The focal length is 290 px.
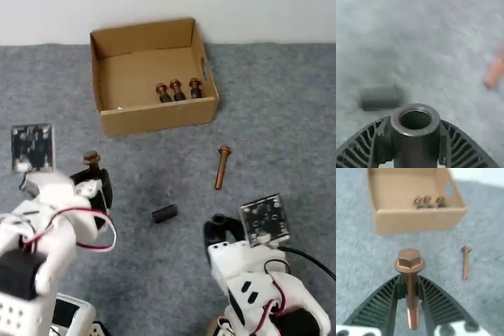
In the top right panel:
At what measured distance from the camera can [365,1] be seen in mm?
321

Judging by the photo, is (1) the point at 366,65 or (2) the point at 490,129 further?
(1) the point at 366,65

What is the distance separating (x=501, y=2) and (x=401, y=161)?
24.1 cm

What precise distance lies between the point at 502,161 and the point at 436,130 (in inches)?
5.45

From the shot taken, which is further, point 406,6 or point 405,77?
point 406,6

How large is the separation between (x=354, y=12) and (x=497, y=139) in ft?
0.64

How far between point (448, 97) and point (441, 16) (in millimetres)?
95

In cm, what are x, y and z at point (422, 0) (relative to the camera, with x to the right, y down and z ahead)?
(0.2, -9.1, 31.8)

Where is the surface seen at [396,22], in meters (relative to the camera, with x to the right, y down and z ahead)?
(-0.024, -0.064, 0.305)

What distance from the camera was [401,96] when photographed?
0.27 meters

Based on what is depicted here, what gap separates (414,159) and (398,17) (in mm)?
214

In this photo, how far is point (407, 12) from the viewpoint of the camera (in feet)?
1.02

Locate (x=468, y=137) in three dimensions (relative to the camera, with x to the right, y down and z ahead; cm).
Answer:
(1.9, 2.1, 11.5)

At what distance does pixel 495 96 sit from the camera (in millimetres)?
259

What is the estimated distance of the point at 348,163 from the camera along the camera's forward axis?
0.332 feet

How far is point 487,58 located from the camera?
0.28 m

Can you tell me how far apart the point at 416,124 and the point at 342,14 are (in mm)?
220

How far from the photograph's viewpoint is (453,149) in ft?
0.36

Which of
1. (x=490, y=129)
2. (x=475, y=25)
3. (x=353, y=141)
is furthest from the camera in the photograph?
(x=475, y=25)

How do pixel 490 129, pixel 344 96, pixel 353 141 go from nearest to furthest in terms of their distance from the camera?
pixel 353 141 → pixel 490 129 → pixel 344 96

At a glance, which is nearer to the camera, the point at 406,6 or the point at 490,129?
the point at 490,129

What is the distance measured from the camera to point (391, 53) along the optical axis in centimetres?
28.8

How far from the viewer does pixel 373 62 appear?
11.17 inches
